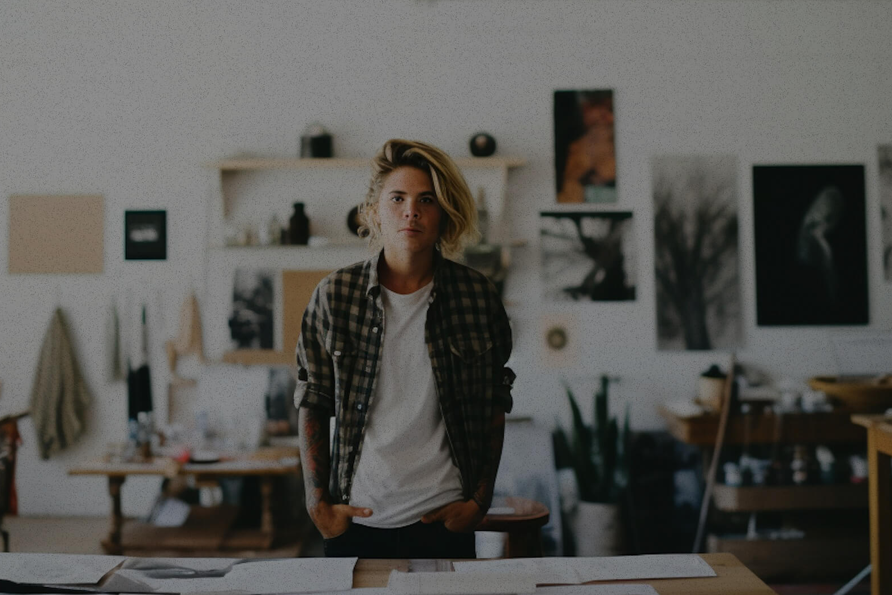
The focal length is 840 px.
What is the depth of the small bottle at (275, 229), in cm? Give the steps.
Endpoints: (274, 213), (274, 245)
Actual span ≈ 18.0 cm
Span in pixels = 245 − 213 = 32 px
Depth = focal length × actual span ÷ span in pixels = 840 × 18.0 ÷ 32 = 472.5 cm
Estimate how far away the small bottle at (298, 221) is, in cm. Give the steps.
Endpoints: (298, 202), (298, 245)
Actual span ≈ 24.1 cm
Span in pixels = 245 − 202 = 43 px
Depth = focal length × actual span ÷ span in pixels = 840 × 24.1 ÷ 43 = 470.8 cm
